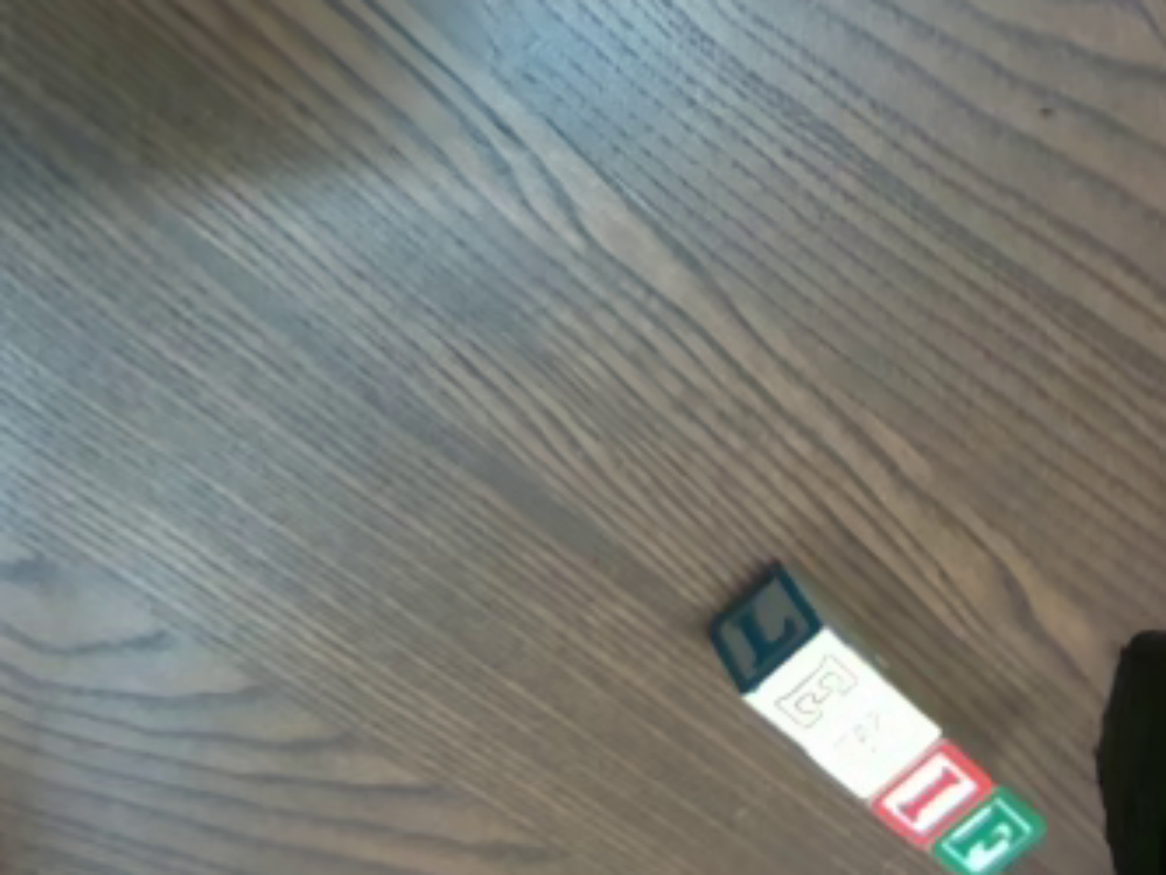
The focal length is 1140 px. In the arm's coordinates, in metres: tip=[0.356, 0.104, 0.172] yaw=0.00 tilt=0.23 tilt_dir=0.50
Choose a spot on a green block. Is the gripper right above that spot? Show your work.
Green block: at (1003, 827)
Where the gripper would land: (330, 177)
Offset right in the picture ≈ 0.190 m
Offset up in the picture ≈ -0.200 m
Picture right, in the arm's axes = (cos(yaw), sin(yaw)) = (cos(0.00), sin(0.00)) = (1.000, 0.000)
Picture up, in the arm's axes = (-sin(yaw), cos(yaw)) = (0.000, 1.000)
Move = offset right × picture right + offset up × picture up = 0.190 × (1.000, 0.000) + (-0.200) × (0.000, 1.000) = (0.190, -0.200) m
New position = tip + move = (0.356, 0.104) + (0.190, -0.200) = (0.546, -0.096) m
Distance to move = √(0.190² + (-0.200)²) = 0.276 m
Lined up (within 0.02 m)? 0.276 ≥ 0.02, so no
